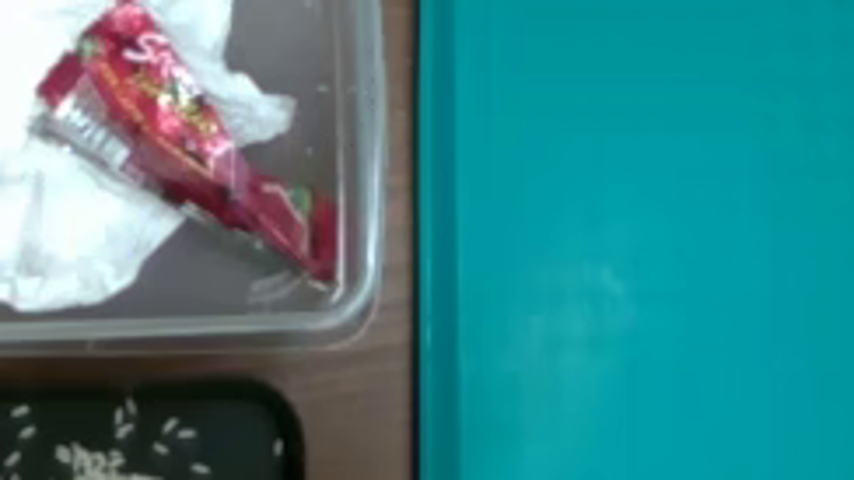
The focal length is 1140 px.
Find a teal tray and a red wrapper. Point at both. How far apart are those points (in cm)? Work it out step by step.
Teal tray: pixel (740, 310), depth ≈ 45.4 cm
Red wrapper: pixel (134, 117), depth ≈ 42.7 cm
Difference in the image plane ≈ 25.0 cm
Depth difference = 45.4 − 42.7 = 2.7 cm
Straight-line distance = √(difference in the image plane² + depth difference²) = √(25.0² + 2.7²) = 25.1 cm
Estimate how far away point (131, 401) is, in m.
0.454
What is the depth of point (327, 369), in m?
0.457
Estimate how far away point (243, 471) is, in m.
0.448
